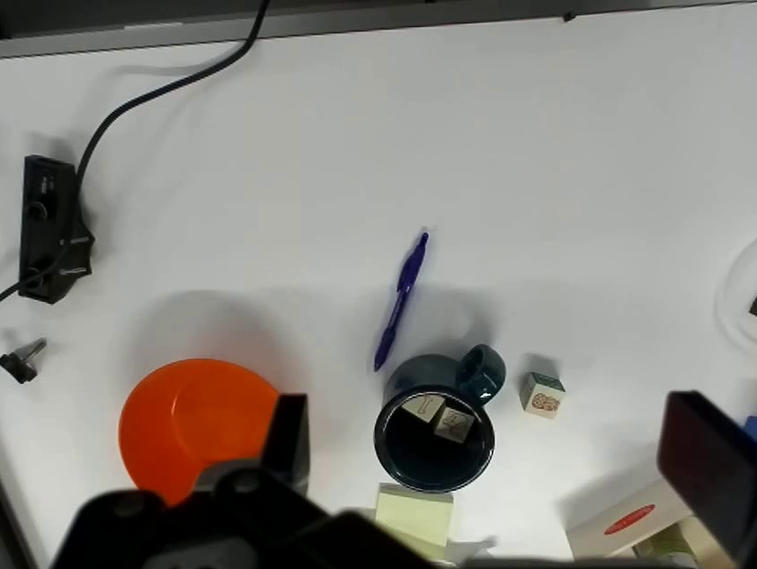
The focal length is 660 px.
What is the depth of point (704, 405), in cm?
14.6
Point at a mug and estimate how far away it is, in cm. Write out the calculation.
Pixel: (432, 424)
Edges: (425, 492), (447, 357)
Span in pixels = sqrt((447 - 425)^2 + (492 - 357)^2) = 137 px
True span ≈ 12.6 cm
Distance from the camera = focal length * true span / span in pixels = 660 * 12.6 / 137 = 60.7 cm
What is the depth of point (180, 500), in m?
0.651
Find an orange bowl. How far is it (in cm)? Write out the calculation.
Pixel: (200, 406)
Edges: (124, 462), (264, 379)
Span in pixels = sqrt((264 - 124)^2 + (462 - 379)^2) = 163 px
True span ≈ 15.7 cm
Distance from the camera = focal length * true span / span in pixels = 660 * 15.7 / 163 = 63.6 cm
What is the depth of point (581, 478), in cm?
66.7
